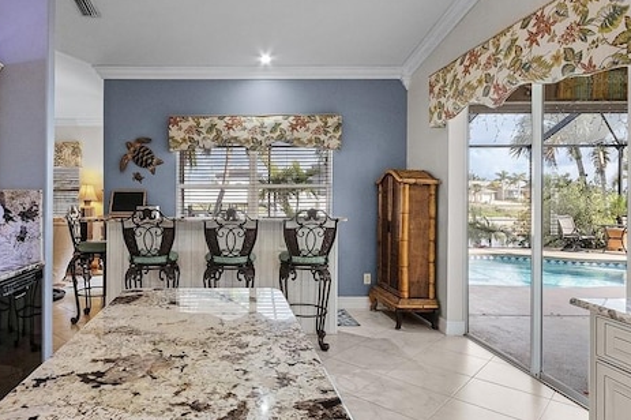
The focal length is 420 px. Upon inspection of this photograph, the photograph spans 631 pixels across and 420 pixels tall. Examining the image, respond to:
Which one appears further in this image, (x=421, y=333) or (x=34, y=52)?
(x=421, y=333)

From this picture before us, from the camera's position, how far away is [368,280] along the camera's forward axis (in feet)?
17.5

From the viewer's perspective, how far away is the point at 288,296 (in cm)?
413

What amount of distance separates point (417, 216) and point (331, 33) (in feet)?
6.50

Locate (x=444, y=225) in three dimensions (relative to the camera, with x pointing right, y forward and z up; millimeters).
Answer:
(1219, 4223, -138)

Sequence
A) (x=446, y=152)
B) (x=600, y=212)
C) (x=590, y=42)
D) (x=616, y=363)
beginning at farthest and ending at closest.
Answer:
(x=446, y=152)
(x=600, y=212)
(x=590, y=42)
(x=616, y=363)

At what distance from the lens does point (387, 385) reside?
10.1 ft

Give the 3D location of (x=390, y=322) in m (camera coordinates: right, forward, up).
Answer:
(0.76, 4.62, -1.16)

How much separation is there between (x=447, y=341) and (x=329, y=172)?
2335mm

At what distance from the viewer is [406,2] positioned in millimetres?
3479

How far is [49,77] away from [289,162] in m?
3.30

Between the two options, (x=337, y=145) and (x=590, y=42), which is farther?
(x=337, y=145)

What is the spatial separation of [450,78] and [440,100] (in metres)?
0.26

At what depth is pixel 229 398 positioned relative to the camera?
796 mm

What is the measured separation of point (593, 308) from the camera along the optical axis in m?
1.59

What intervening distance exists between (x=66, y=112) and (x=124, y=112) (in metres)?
3.54

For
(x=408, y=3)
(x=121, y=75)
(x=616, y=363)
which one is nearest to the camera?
(x=616, y=363)

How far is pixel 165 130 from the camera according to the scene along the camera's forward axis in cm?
508

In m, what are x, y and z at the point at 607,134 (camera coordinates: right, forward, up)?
(1.68, 2.64, 0.45)

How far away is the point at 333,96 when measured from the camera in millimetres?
5262

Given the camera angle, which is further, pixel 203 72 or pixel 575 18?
pixel 203 72

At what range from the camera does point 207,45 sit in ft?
13.9

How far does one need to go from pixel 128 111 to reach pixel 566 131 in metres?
4.55
